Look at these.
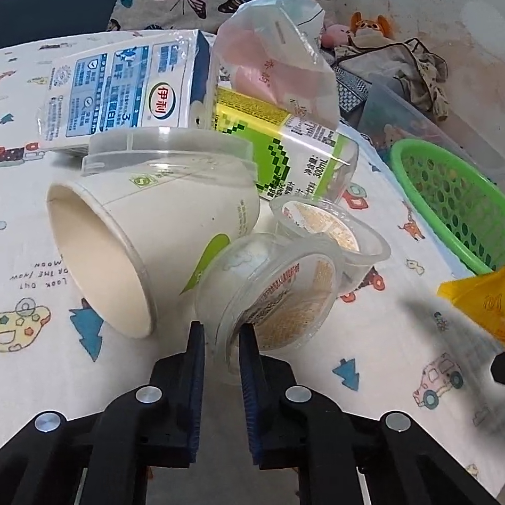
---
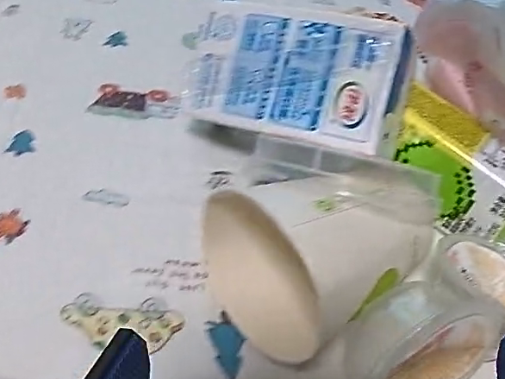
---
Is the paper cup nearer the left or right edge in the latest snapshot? Right
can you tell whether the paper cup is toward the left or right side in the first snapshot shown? Left
